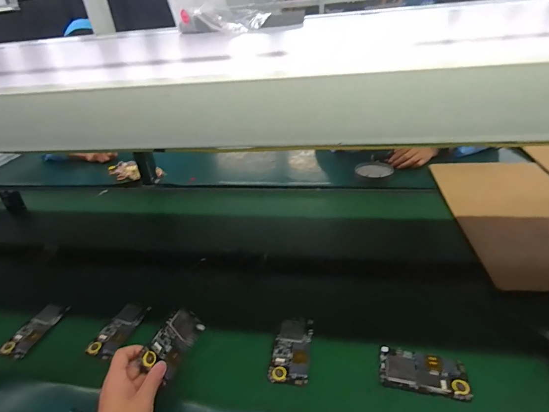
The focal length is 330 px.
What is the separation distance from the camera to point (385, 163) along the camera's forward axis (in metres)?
1.05

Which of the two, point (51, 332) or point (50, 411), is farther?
point (51, 332)

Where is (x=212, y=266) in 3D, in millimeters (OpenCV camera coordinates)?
(-143, 139, 757)

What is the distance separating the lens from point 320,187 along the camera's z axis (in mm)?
1017

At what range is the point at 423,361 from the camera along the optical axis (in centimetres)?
53.4

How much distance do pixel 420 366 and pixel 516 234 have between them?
0.44m

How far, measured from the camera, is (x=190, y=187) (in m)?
1.06

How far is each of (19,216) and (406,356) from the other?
118.7 cm

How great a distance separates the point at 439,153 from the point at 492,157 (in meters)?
0.20

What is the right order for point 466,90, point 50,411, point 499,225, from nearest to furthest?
1. point 466,90
2. point 50,411
3. point 499,225

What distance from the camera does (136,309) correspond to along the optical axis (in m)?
0.67

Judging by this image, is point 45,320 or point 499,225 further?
point 499,225

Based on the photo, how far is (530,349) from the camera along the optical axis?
0.57 metres

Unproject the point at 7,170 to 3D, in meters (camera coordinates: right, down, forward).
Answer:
(-1.120, -0.148, 1.357)

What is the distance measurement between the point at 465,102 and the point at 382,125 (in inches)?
1.95

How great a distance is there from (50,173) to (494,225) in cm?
158.5

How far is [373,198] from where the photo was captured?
95.4 centimetres

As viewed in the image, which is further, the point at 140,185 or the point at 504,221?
the point at 140,185

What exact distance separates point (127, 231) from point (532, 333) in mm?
922

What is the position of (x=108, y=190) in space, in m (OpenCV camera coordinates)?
(-0.564, -0.053, 1.112)

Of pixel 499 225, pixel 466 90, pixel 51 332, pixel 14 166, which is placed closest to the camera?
pixel 466 90

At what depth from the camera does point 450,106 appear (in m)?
0.21

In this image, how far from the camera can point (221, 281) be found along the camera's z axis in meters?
0.72
